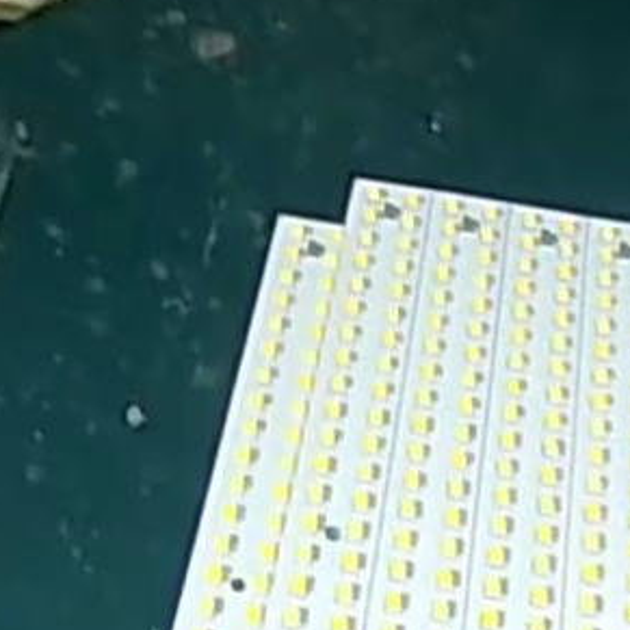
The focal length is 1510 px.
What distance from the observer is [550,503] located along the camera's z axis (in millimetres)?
299

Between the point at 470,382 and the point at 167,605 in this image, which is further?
the point at 470,382

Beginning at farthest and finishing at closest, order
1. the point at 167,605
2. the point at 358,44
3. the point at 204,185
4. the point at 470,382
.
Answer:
the point at 358,44, the point at 204,185, the point at 470,382, the point at 167,605

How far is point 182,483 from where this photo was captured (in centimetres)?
29.8

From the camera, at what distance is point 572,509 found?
29.9 centimetres

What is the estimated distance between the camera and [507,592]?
11.27 inches

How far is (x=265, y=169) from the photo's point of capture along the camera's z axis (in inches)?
13.92

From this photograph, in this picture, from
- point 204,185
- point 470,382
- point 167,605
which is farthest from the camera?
point 204,185

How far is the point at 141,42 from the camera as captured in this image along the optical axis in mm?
380

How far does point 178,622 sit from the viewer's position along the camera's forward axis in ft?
0.915

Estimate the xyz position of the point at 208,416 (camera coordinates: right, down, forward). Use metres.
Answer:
(-0.022, 0.021, 0.309)

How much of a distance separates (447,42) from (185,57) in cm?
6.8

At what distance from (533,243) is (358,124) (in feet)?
0.178

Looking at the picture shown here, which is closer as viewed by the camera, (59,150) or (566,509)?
(566,509)

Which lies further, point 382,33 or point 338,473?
point 382,33

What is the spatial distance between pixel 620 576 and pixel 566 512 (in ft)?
0.056

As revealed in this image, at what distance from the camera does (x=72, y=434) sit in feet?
0.999

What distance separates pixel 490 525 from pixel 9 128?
0.481 feet

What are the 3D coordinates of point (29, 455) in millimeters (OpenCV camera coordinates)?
(-57, 28, 300)

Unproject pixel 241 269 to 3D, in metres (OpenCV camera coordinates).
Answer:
(-0.016, -0.010, 0.335)

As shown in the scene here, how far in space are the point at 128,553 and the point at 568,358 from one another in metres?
0.103

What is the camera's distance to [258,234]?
34.0cm

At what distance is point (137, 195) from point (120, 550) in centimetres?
9.3
